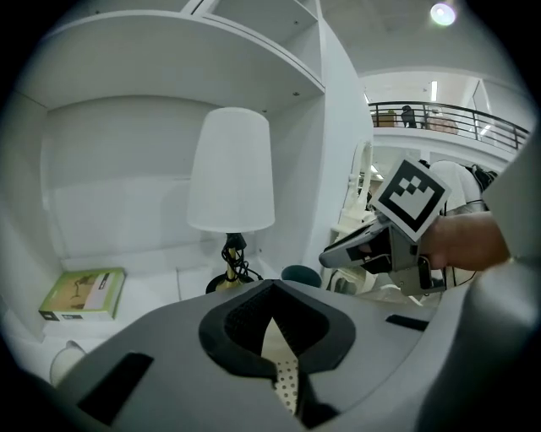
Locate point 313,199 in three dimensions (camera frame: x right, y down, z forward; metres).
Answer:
(0.096, -0.041, 0.274)

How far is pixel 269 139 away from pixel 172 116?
29.8 centimetres

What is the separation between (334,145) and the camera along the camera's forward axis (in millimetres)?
675

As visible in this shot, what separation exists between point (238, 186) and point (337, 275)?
1231mm

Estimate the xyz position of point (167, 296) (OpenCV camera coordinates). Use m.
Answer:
(-0.248, 0.191, 0.230)

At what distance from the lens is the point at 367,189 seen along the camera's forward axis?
127.5 cm

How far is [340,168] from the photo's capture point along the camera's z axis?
79.2 cm

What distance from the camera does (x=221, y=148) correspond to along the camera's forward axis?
0.150m

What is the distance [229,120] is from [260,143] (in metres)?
0.055

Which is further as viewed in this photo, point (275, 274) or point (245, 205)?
point (275, 274)

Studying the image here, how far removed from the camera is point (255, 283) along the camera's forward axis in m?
0.103

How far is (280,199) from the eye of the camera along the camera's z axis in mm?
361

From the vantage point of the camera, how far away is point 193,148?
302mm

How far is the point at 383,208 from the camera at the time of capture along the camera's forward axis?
10.6cm

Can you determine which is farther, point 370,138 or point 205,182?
point 370,138

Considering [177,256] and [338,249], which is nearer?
[338,249]

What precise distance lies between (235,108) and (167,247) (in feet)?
1.289

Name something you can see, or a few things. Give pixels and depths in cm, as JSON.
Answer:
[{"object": "teal cup", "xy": [301, 275], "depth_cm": 23.7}]
